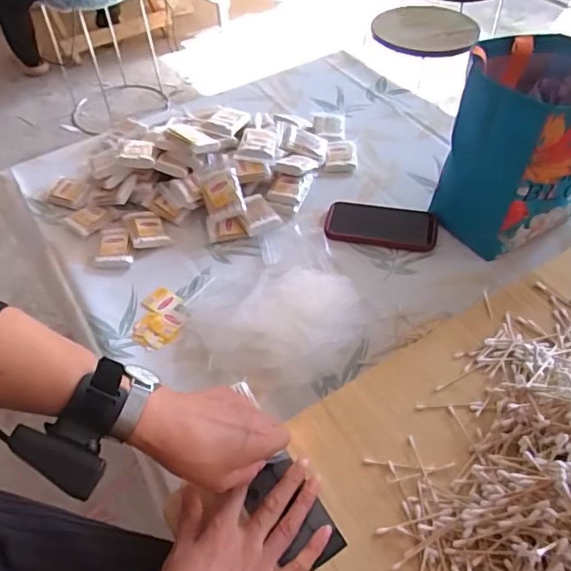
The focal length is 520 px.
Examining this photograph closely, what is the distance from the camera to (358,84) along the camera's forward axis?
3.828ft

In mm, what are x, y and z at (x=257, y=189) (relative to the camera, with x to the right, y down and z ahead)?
(-49, -166, 904)

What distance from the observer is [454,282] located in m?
0.761

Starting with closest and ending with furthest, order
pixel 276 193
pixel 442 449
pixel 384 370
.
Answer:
pixel 442 449 < pixel 384 370 < pixel 276 193

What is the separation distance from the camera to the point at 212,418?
0.429m

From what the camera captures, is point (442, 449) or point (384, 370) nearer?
point (442, 449)

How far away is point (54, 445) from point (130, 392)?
0.065 metres

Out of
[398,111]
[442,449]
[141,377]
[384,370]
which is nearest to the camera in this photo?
[141,377]

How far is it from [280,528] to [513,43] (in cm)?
71.4

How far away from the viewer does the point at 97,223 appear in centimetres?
84.5

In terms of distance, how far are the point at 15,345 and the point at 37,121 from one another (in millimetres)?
1918

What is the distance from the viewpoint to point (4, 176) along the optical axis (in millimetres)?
957

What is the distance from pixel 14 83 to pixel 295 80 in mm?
1676

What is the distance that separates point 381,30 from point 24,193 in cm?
113.6

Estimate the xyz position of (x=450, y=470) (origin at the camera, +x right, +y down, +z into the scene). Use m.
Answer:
(0.163, 0.183, 0.508)

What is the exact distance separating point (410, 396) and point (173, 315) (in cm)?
34.4

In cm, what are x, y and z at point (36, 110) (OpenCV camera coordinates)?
(-98.3, -69.1, 207.6)

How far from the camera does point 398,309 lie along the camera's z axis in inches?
28.40

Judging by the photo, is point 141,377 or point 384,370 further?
point 384,370

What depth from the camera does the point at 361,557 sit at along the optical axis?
45.9 cm

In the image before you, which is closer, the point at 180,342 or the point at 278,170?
the point at 180,342

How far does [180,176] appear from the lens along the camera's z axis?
2.736ft

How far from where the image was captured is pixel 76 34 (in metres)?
2.313
